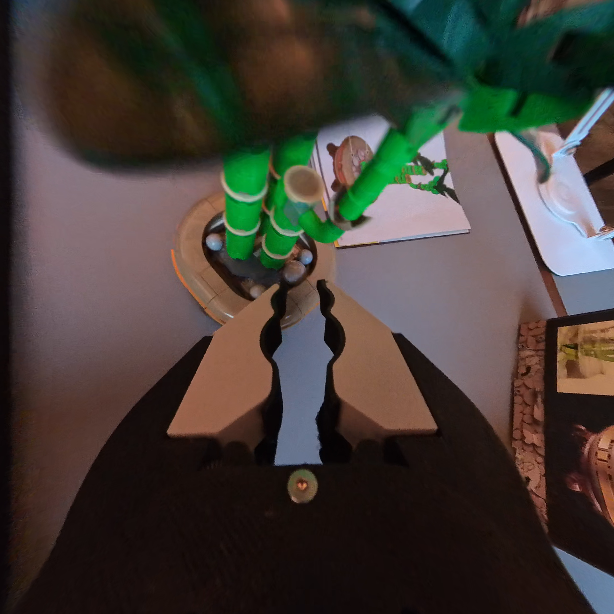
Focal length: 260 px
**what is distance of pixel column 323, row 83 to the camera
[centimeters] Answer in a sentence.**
It's about 3.8 centimetres away.

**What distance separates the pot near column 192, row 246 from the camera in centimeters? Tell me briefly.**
Around 14.7 centimetres.

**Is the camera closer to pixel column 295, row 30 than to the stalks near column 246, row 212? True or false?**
True.

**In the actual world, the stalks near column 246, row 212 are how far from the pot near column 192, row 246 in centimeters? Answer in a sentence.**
My estimate is 5.5 centimetres.

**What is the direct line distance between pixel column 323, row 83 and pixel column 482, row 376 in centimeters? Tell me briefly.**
Around 29.1 centimetres.

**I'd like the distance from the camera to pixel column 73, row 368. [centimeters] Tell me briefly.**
Roughly 15.9 centimetres.

